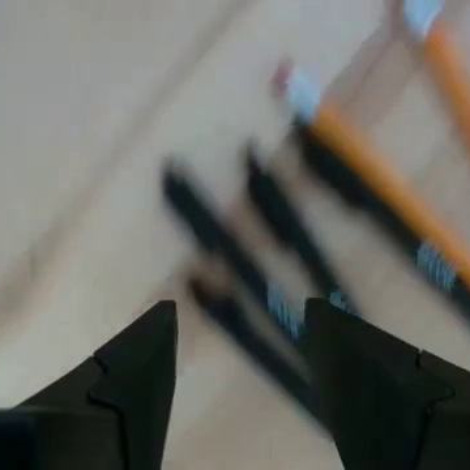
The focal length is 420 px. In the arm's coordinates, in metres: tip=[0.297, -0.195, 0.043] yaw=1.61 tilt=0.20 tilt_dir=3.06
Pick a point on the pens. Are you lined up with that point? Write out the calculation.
Pens: at (280, 307)
Going straight down, the gripper lands at: (222, 270)
Offset right in the picture ~ 0.021 m
Offset up in the picture ~ -0.014 m
Picture right, in the arm's axes = (cos(yaw), sin(yaw)) = (cos(1.61), sin(1.61)) = (-0.039, 0.999)
Picture up, in the arm's axes = (-sin(yaw), cos(yaw)) = (-0.999, -0.039)
Move = offset right * picture right + offset up * picture up = 0.021 * (-0.039, 0.999) + (-0.014) * (-0.999, -0.039) = (0.013, 0.022) m
Goal = tip + move = (0.297, -0.195) + (0.013, 0.022) = (0.310, -0.173) m
Distance to move = sqrt(0.013**2 + 0.022**2) = 0.026 m
Lined up (within 0.02 m)? 0.026 >= 0.02, so no
